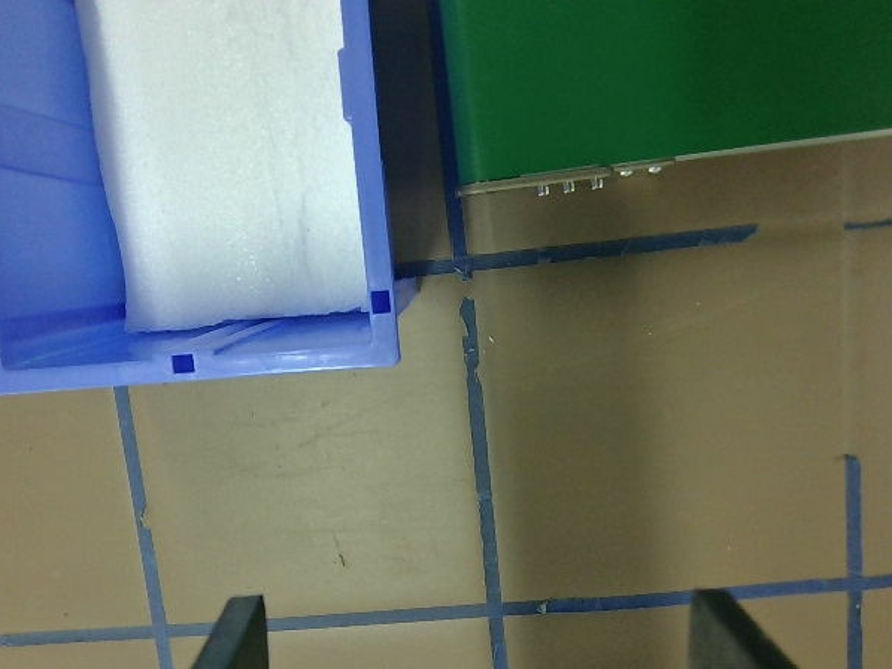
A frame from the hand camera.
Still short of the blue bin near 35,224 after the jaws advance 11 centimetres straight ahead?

Yes.

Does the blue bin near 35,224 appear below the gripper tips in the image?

No.

